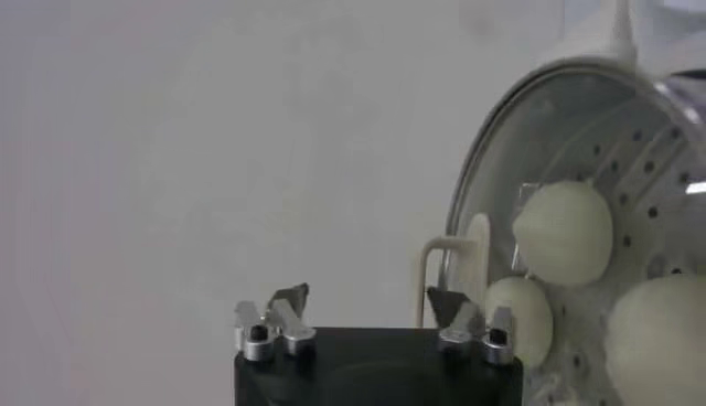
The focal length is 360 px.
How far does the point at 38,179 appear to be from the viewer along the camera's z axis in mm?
521

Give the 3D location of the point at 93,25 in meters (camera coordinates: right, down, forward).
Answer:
(-0.379, -0.258, 0.520)

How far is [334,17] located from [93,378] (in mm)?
632

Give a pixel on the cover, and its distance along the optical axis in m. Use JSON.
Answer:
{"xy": [551, 166], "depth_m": 0.274}

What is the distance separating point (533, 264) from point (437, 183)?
0.920ft

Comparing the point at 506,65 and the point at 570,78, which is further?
the point at 506,65

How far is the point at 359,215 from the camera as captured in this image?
539 millimetres

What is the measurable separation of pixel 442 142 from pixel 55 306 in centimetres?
61.4

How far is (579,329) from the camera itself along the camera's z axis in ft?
0.854

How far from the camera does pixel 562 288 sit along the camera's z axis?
27.3 centimetres

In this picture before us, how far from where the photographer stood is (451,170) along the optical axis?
53.7 centimetres

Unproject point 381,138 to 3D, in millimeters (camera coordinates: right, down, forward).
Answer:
(39, -98, 541)

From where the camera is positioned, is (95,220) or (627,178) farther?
(95,220)

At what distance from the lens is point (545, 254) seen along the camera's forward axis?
0.843ft

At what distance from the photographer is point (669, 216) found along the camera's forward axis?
206mm

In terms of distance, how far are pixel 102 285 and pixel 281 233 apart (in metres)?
0.273

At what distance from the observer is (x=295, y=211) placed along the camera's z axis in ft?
1.756
